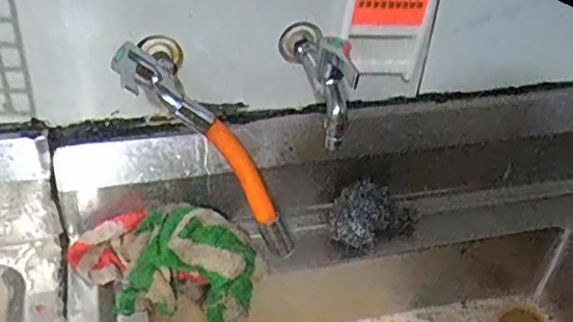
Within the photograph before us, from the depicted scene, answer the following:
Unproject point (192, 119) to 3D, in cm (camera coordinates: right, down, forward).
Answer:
(-8.8, -3.8, 55.6)

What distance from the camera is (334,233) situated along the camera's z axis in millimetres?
679

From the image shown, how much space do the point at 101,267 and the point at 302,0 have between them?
34.9 centimetres

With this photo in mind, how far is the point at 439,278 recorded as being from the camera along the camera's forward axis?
78.0 cm

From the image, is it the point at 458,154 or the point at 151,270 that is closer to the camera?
the point at 151,270

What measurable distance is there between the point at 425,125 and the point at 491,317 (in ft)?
0.908

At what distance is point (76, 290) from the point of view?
60.4 centimetres

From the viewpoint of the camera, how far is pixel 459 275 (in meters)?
0.764

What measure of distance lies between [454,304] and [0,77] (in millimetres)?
621

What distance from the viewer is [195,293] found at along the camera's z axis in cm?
67.9

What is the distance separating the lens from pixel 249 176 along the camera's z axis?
23.13 inches

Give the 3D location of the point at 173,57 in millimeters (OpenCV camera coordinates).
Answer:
(-115, -106, 611)

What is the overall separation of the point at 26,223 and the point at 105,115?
0.487ft

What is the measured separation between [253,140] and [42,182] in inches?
8.99

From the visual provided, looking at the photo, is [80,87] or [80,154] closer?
[80,87]

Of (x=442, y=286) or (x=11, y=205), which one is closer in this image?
(x=11, y=205)

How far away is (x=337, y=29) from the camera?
610mm

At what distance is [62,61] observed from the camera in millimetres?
581

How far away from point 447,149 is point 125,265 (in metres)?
0.513

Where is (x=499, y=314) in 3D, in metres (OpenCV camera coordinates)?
(0.290, 0.208, 0.809)

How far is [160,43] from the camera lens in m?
0.606

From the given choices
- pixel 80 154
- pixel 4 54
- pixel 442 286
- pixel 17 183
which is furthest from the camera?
pixel 442 286

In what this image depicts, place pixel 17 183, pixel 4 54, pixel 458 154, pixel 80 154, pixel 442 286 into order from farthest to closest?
pixel 458 154, pixel 442 286, pixel 80 154, pixel 17 183, pixel 4 54
